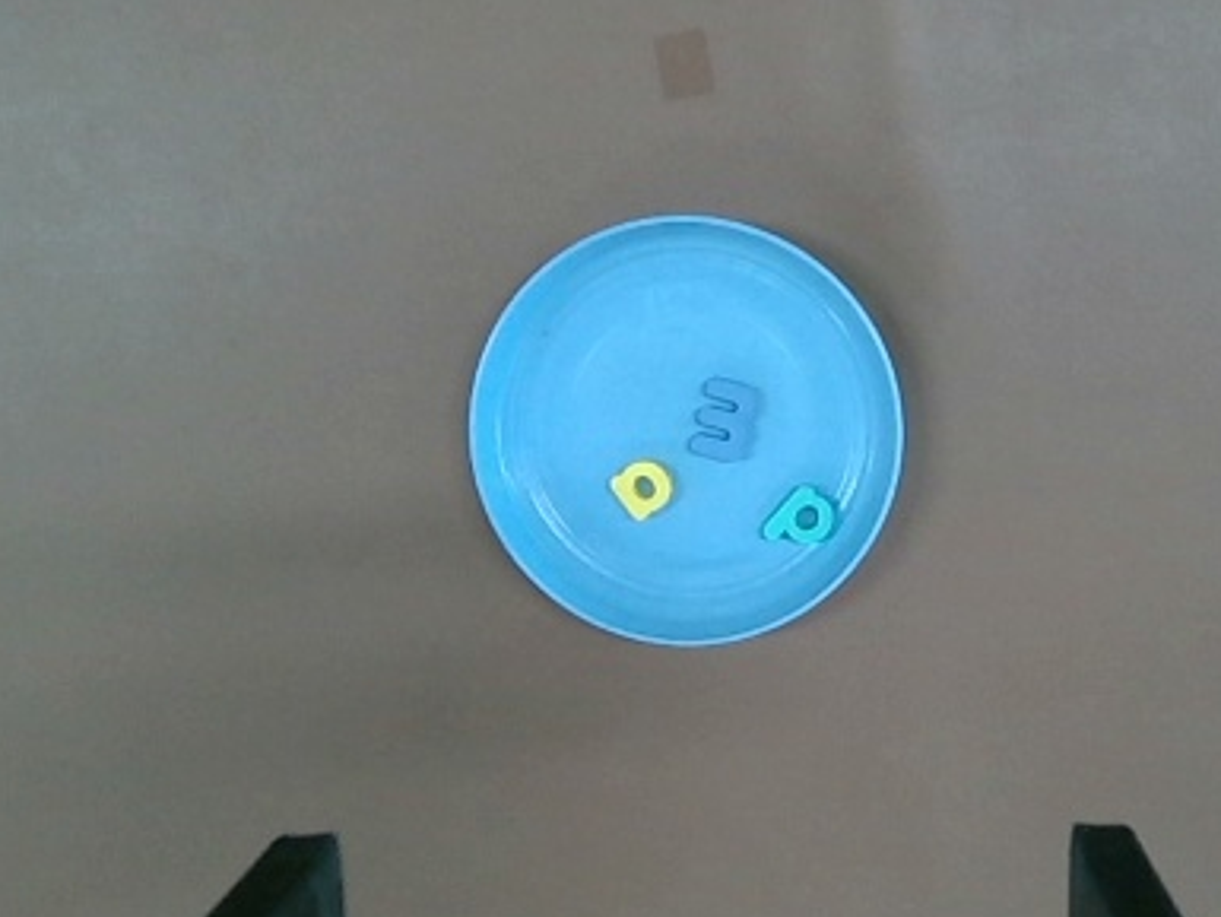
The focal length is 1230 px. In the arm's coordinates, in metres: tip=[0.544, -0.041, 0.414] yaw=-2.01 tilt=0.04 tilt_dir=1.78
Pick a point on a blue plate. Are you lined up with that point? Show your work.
Blue plate: pixel (686, 398)
Spot straight below the gripper: (795, 423)
Gap right in the image ≈ -0.050 m
Gap up in the image ≈ 0.013 m
Image right, in the arm's axes = (cos(yaw), sin(yaw)) = (cos(-2.01), sin(-2.01)) = (-0.425, -0.905)
Image up, in the arm's axes = (-sin(yaw), cos(yaw)) = (0.905, -0.425)
Move = gap right × image right + gap up × image up = -0.050 × (-0.425, -0.905) + 0.013 × (0.905, -0.425) = (0.033, 0.040) m
New position = tip + move = (0.544, -0.041) + (0.033, 0.040) = (0.577, -0.001) m
Distance to move = √(0.033² + 0.040²) = 0.052 m
Lined up (within 0.02 m)? 0.052 ≥ 0.02, so no
